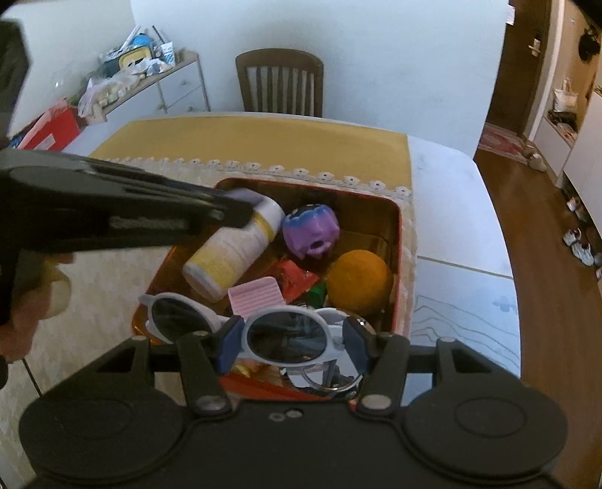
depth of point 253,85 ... 42 in
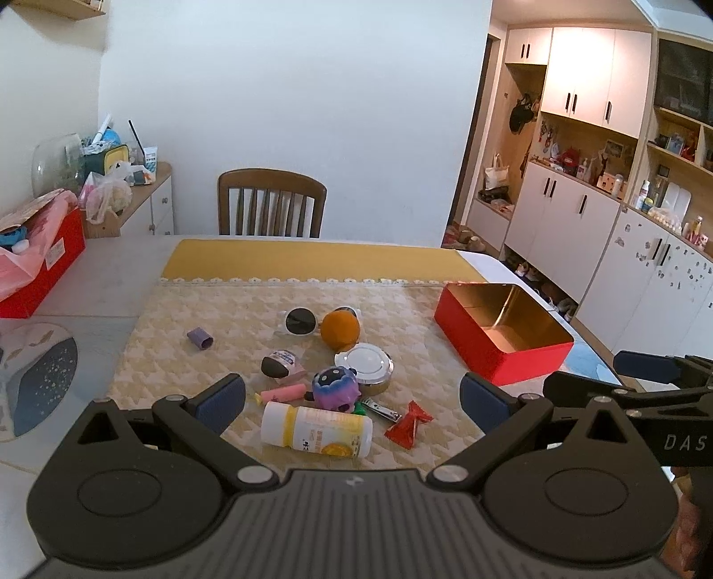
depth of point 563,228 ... 82 in
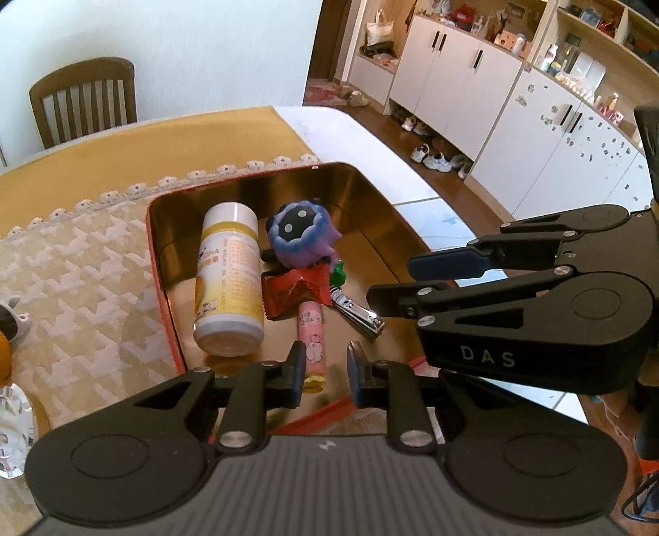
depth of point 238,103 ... 41 in
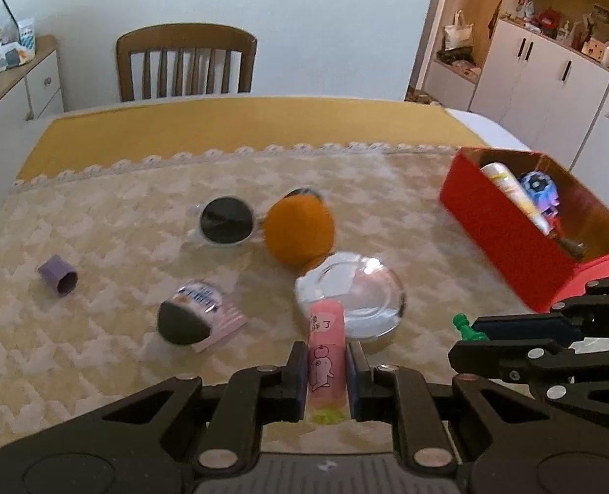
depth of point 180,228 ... 12 in
